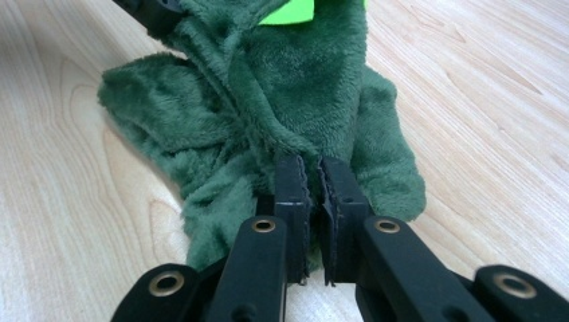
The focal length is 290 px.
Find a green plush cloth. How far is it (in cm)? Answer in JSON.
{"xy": [273, 94], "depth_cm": 10.6}
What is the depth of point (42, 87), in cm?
17.8
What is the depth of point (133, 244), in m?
0.137
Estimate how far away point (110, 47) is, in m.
0.204
